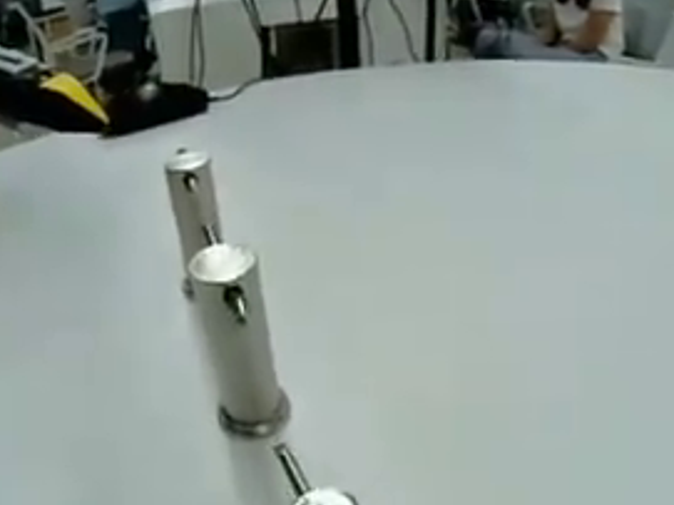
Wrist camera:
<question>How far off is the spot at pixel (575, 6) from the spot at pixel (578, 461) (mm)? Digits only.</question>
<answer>2255</answer>
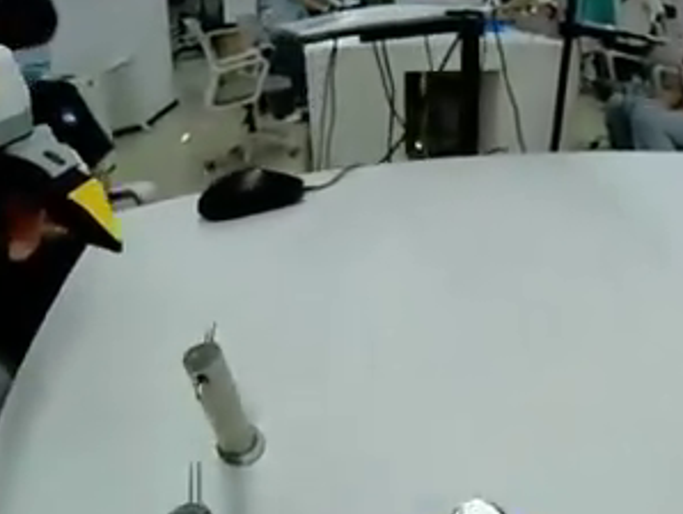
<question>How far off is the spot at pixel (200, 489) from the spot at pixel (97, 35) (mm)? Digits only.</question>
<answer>4412</answer>
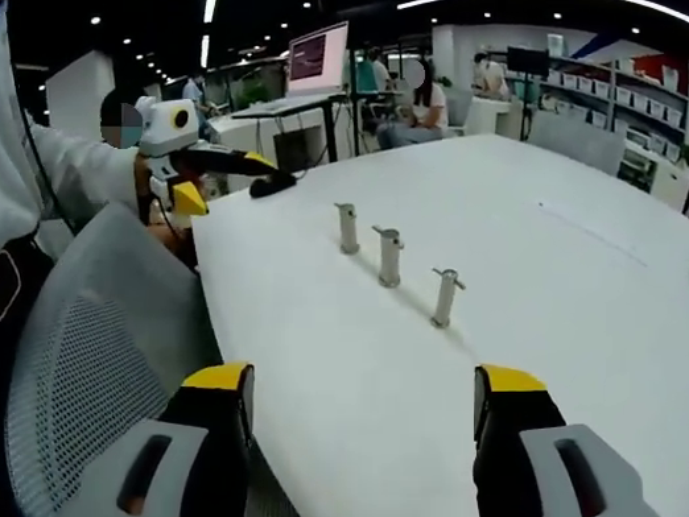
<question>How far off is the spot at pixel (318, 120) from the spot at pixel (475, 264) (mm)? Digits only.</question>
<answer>2033</answer>
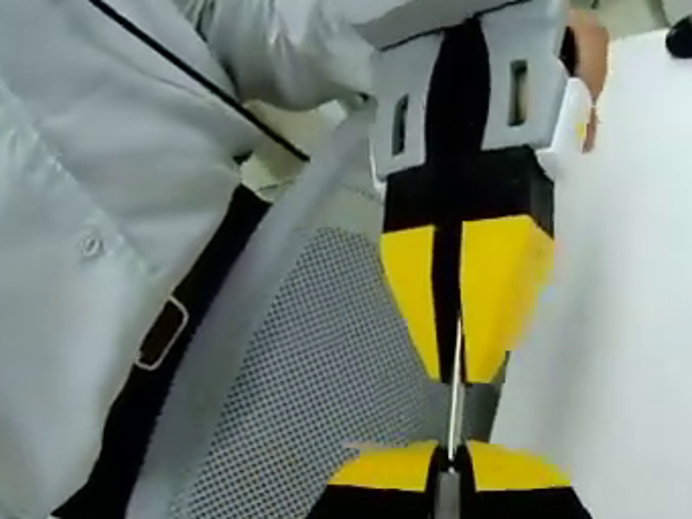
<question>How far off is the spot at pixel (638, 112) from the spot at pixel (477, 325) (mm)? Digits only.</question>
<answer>345</answer>
